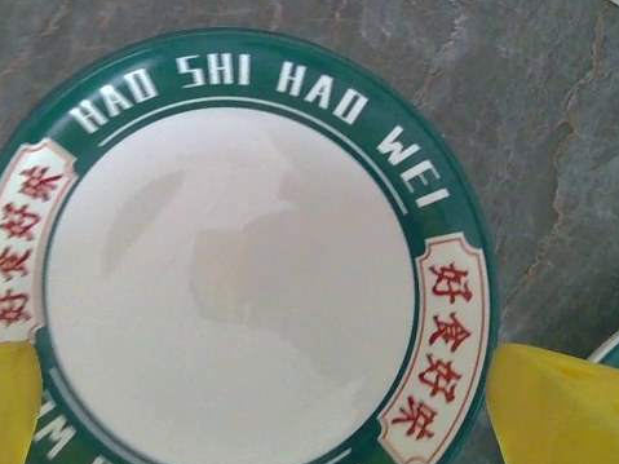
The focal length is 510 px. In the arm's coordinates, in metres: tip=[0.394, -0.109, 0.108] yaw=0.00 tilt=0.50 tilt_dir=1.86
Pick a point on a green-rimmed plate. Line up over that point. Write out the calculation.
Green-rimmed plate: at (233, 273)
Going straight down, the gripper lands at: (303, 284)
Offset right in the picture ≈ -0.025 m
Offset up in the picture ≈ 0.004 m
Picture right, in the arm's axes = (cos(yaw), sin(yaw)) = (cos(0.00), sin(0.00)) = (1.000, 0.000)
Picture up, in the arm's axes = (-sin(yaw), cos(yaw)) = (0.000, 1.000)
Move = offset right × picture right + offset up × picture up = -0.025 × (1.000, 0.000) + 0.004 × (0.000, 1.000) = (-0.025, 0.004) m
Target = tip + move = (0.394, -0.109) + (-0.025, 0.004) = (0.369, -0.105) m
Distance to move = √((-0.025)² + 0.004²) = 0.025 m
Lined up already (within 0.02 m)? 0.025 ≥ 0.02, so no
